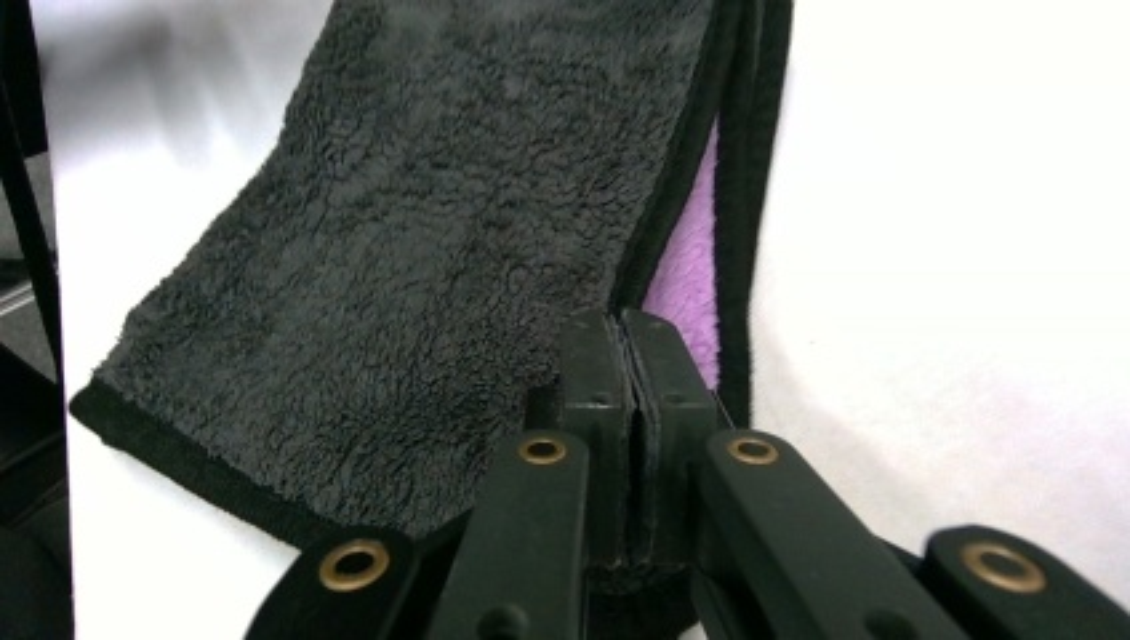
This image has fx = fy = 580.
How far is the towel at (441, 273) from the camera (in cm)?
15.7
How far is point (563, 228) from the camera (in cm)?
14.8
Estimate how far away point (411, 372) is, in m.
0.133
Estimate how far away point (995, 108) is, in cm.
17.5
